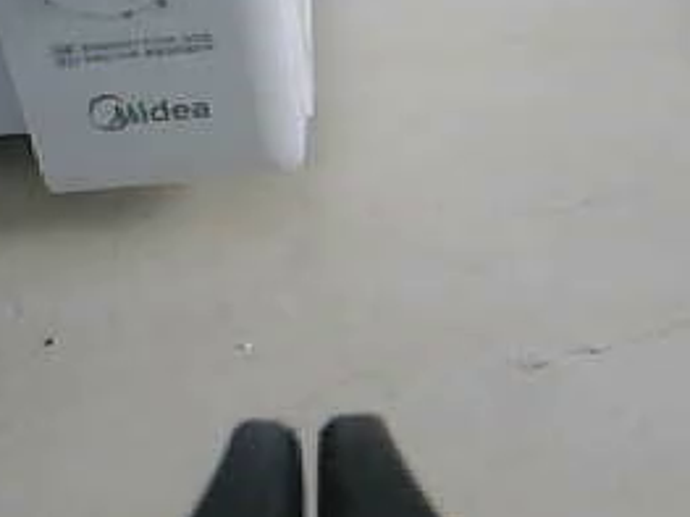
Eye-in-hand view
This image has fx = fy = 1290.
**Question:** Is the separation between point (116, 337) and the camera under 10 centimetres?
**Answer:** no

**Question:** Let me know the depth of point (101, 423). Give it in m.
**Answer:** about 0.346 metres

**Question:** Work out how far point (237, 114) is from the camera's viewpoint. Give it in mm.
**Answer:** about 371 millimetres

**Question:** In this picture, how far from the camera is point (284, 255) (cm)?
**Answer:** about 39.0 centimetres

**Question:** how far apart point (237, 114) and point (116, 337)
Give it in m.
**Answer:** about 0.073 metres

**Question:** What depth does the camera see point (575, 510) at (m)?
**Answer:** about 0.312 metres

